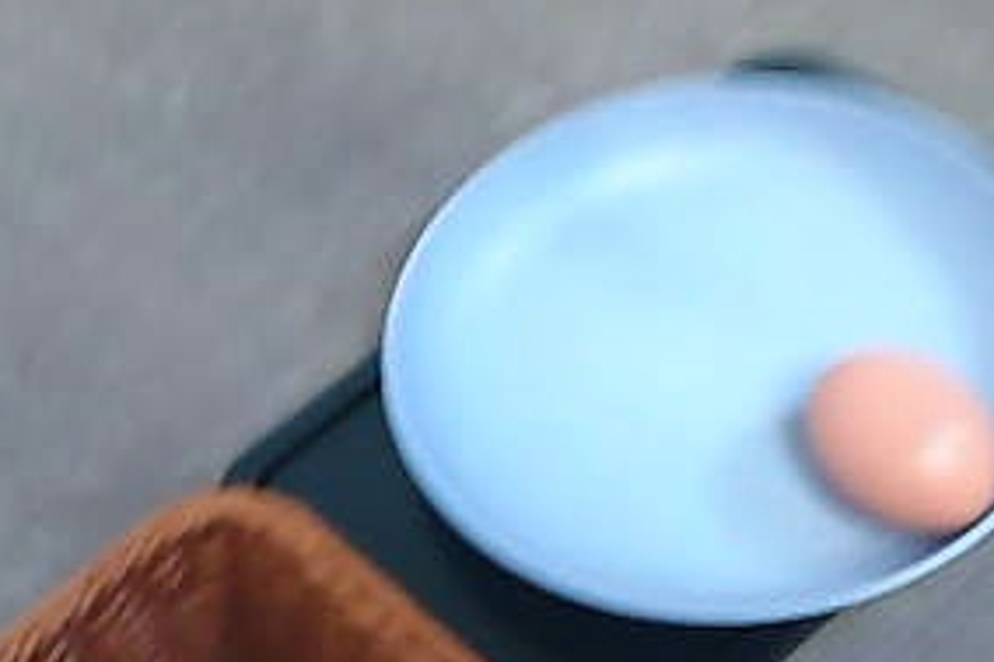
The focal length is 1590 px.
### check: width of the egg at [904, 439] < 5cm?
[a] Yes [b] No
[b] No

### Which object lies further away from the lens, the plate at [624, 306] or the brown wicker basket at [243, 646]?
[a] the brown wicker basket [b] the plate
[b] the plate

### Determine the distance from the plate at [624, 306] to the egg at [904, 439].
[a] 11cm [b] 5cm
[a] 11cm

